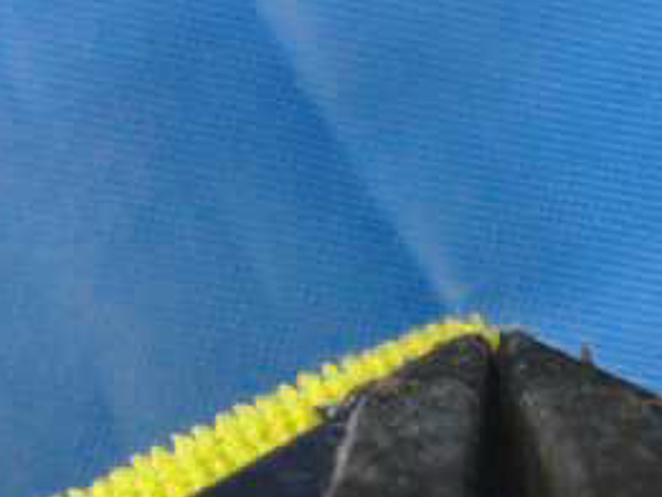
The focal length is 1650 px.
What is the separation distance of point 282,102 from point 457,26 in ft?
0.095

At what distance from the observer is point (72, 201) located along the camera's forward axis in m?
0.246

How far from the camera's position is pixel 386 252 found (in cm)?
24.6

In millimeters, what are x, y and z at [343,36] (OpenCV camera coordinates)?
(2, -32, 250)

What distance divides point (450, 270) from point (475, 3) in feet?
0.134

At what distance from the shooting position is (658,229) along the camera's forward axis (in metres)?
0.247

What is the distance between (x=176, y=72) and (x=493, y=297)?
0.058 meters

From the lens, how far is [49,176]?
24.7cm

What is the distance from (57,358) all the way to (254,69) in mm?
52

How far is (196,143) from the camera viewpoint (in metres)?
0.248

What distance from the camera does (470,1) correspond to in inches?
9.88

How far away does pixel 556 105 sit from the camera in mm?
249

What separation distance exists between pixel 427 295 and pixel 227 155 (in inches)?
1.43

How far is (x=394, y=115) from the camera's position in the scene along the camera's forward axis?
249mm

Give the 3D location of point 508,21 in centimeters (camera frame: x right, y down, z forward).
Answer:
(2.7, -3.5, 25.1)

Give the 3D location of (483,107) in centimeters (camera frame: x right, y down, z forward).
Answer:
(2.3, -2.1, 24.9)

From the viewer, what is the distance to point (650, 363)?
24.4cm

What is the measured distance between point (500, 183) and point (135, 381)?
6.2 centimetres
